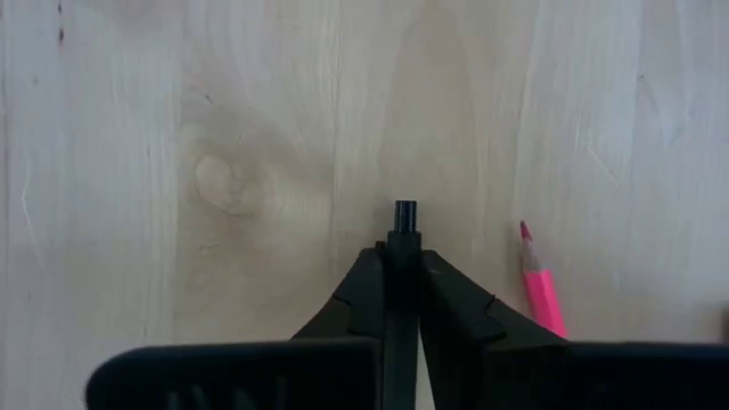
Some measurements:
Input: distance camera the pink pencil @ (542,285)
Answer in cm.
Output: 10.8 cm
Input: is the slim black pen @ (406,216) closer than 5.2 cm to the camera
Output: no
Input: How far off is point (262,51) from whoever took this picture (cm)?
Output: 10.2 cm
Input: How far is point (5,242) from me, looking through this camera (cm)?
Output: 10.1 cm
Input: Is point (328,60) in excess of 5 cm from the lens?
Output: yes
